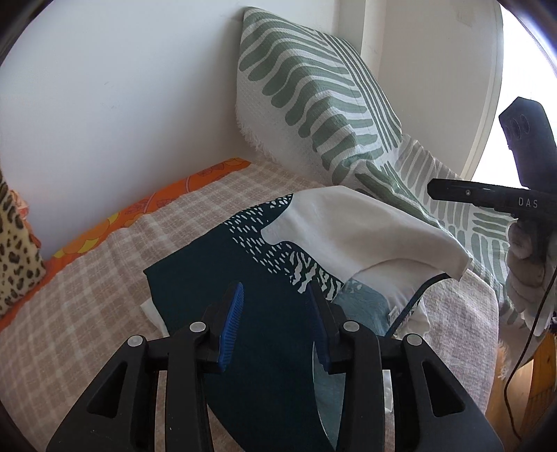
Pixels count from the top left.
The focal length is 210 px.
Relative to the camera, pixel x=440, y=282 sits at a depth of two hundred twenty-six millimetres.
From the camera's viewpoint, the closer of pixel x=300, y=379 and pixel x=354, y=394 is pixel x=354, y=394.
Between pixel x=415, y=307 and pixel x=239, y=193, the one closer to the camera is pixel x=415, y=307.
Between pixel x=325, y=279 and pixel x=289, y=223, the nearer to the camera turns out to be pixel x=325, y=279.
